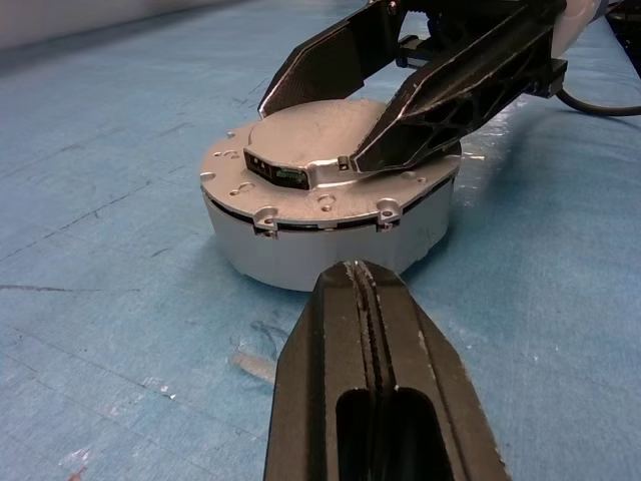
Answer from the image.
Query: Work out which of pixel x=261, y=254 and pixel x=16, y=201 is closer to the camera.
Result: pixel x=261, y=254
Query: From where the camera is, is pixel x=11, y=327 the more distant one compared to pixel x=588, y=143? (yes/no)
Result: No
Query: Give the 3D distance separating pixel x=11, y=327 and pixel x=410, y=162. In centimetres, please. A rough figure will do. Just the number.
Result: 15
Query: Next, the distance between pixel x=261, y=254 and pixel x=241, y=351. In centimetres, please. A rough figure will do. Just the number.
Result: 3
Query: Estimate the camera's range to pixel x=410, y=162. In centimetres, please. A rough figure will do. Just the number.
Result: 12
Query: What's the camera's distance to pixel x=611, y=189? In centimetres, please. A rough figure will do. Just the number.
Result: 18
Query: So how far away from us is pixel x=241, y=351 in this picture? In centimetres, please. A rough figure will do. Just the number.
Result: 12
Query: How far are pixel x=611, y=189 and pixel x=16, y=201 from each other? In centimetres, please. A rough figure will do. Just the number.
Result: 30
